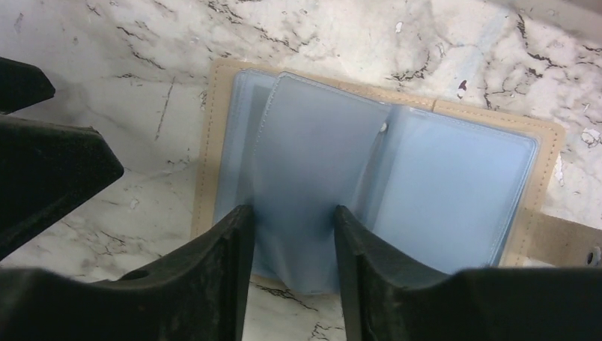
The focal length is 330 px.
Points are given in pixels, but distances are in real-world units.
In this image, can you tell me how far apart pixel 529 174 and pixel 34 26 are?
0.247 m

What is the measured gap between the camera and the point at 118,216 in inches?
6.66

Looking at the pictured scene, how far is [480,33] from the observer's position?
0.463ft

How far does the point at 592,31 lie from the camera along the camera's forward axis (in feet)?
0.450

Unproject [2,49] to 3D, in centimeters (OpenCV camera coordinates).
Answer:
(-14.8, -6.0, 16.2)

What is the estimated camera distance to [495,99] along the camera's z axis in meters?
0.144

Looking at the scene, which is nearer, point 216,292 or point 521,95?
point 216,292

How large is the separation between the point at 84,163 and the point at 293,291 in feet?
0.394

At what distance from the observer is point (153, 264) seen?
84 mm

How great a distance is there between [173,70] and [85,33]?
0.047 metres

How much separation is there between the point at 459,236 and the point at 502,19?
98 millimetres

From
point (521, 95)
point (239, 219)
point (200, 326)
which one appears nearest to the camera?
point (200, 326)

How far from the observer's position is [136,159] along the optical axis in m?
0.164

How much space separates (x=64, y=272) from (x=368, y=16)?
20.5cm

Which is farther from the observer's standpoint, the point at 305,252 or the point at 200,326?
the point at 305,252

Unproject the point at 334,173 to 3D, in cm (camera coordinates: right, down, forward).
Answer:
(1.5, 0.1, 14.6)

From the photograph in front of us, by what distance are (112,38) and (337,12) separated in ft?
0.354

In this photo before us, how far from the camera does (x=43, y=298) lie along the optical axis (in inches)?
1.30

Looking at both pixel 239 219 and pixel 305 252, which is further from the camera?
pixel 305 252

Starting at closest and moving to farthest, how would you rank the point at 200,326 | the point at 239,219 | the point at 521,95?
the point at 200,326 → the point at 239,219 → the point at 521,95

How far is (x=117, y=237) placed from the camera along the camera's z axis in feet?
0.560

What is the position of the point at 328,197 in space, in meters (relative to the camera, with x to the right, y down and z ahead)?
(0.012, 0.012, 0.147)

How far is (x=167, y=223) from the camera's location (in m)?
0.167
